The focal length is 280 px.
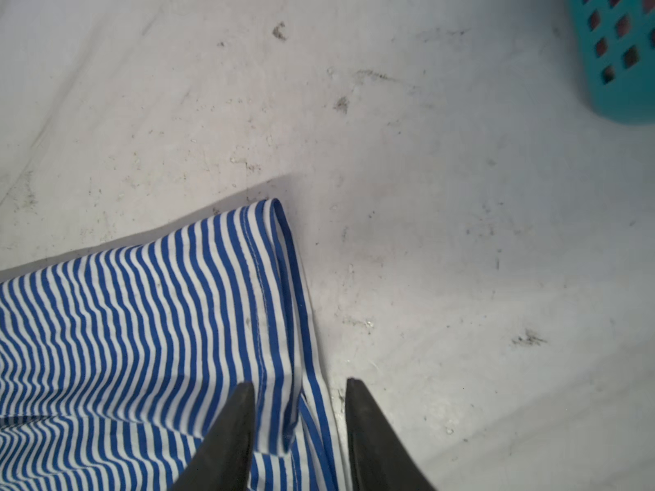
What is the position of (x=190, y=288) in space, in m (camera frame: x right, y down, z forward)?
(-0.086, 0.025, 0.164)

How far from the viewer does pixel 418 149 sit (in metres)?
0.149

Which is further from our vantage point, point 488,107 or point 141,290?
point 141,290

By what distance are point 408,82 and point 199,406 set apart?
0.213m

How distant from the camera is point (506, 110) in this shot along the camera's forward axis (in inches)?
5.63

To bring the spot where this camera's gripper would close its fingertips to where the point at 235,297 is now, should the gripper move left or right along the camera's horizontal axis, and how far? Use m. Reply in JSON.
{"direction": "left", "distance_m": 0.044}

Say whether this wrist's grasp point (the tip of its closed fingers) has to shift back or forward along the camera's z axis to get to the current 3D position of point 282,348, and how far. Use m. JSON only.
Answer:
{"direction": "forward", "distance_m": 0.060}

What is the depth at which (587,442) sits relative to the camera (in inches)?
5.73

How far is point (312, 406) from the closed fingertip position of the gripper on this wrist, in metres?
0.075

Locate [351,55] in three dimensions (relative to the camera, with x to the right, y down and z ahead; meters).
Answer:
(0.012, -0.098, 0.151)

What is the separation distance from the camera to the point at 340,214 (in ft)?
0.508

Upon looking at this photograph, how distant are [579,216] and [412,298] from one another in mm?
83

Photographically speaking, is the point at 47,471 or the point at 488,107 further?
the point at 47,471

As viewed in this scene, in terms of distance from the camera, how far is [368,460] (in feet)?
0.228

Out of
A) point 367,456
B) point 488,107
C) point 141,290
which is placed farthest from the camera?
point 141,290

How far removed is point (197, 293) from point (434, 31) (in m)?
0.190

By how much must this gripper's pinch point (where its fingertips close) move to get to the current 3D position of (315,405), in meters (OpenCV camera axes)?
(0.004, 0.037, 0.065)

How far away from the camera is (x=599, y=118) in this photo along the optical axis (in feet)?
0.455

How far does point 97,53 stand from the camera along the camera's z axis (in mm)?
170

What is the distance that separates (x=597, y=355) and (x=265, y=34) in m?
0.229

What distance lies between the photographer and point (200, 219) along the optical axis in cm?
16.7

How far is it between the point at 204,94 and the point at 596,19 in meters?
0.187

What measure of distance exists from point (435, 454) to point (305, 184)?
0.151 metres

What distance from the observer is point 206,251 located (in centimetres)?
15.5

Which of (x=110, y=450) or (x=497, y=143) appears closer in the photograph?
(x=497, y=143)

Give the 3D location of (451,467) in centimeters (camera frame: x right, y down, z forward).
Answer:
(6.3, 10.7, 15.3)

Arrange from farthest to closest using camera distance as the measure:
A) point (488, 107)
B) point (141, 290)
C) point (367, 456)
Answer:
point (141, 290) → point (488, 107) → point (367, 456)
